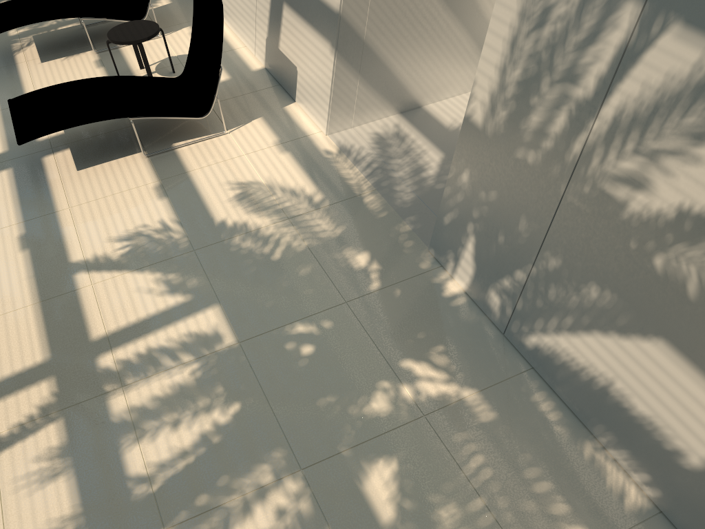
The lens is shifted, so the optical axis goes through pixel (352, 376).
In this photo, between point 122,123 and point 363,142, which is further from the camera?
point 122,123

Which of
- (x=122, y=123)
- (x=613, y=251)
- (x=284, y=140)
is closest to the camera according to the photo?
(x=613, y=251)

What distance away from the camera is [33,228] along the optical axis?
203 inches

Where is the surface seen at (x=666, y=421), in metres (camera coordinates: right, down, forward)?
(1.60, 0.23, 3.05)

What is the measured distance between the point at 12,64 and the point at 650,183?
7.64 meters

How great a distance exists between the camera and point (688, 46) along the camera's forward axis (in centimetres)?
253

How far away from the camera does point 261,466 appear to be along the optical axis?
353 centimetres

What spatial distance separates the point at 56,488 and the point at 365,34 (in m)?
4.47

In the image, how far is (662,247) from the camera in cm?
285

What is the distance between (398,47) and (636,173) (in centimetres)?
344

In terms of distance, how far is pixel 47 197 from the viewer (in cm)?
543

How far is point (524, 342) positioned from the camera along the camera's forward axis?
3889 mm

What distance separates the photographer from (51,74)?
7030mm

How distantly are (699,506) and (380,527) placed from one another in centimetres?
161

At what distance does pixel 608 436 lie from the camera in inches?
135

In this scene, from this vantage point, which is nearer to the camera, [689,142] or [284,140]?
[689,142]

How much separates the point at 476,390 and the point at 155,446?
202 centimetres

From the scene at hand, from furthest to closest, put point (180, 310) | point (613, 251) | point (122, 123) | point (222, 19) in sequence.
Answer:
point (122, 123) > point (222, 19) > point (180, 310) > point (613, 251)

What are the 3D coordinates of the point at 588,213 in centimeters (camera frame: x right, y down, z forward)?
(126, -86, 320)

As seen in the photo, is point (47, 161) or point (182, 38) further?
point (182, 38)

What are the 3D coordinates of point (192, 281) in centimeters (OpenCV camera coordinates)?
(-123, -73, 460)

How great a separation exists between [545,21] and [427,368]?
2.04 m

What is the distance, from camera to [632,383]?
3.19m
